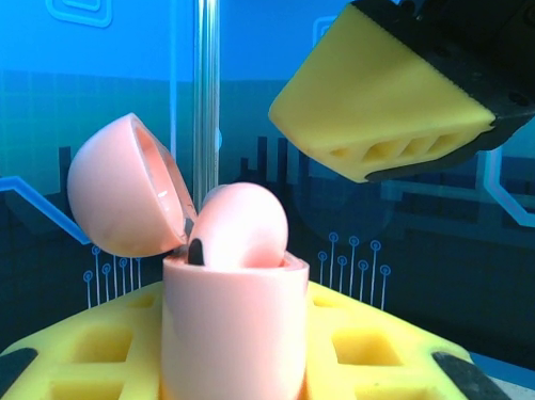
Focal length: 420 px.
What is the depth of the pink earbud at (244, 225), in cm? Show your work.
Physical span: about 1.5 cm
Opposite edges: (192, 229), (286, 223)
Span in the image = sqrt((286 - 192)^2 + (229 - 223)^2) = 94 px
Depth = focal length * physical span / span in the image = 420 * 1.5 / 94 = 6.7 cm
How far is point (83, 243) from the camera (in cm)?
64.9
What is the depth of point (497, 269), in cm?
59.4
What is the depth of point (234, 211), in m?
0.063
